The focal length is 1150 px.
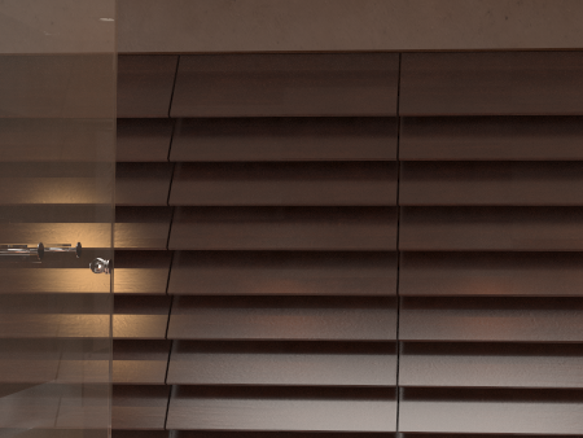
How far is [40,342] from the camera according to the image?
2881 mm

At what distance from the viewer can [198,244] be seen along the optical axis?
4949 mm

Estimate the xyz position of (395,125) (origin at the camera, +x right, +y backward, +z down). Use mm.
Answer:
(447, -4897, -403)

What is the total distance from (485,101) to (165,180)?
1.42m

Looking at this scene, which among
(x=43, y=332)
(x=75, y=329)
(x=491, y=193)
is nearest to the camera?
(x=43, y=332)

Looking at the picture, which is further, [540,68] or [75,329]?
[540,68]

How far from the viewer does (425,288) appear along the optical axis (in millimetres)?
4795

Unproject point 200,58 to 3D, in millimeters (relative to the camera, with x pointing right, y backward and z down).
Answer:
(-401, -5108, -708)

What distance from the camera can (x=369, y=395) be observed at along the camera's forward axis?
489 centimetres

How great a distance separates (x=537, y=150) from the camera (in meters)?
4.73

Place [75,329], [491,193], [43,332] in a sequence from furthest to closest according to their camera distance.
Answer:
[491,193]
[75,329]
[43,332]

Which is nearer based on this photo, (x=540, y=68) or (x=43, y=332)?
(x=43, y=332)

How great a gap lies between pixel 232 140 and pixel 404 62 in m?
0.82

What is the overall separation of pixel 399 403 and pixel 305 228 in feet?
2.75

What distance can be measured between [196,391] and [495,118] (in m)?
1.74

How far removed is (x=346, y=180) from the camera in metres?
4.90

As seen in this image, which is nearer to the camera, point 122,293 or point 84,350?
point 84,350

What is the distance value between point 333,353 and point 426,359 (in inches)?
15.7

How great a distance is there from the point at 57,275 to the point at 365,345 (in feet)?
7.10

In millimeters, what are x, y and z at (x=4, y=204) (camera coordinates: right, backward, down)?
(-642, -2655, -35)

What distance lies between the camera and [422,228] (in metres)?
4.83

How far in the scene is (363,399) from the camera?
4884 mm

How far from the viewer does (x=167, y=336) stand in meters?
4.96
